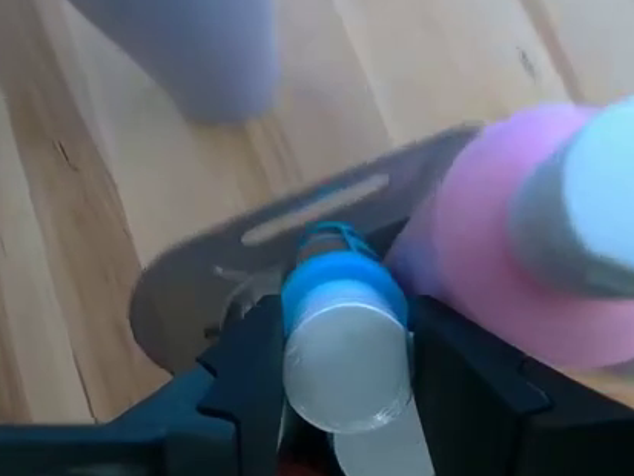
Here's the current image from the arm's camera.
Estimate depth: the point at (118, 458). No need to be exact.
34mm
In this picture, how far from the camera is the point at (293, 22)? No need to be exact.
251mm
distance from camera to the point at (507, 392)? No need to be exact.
65mm
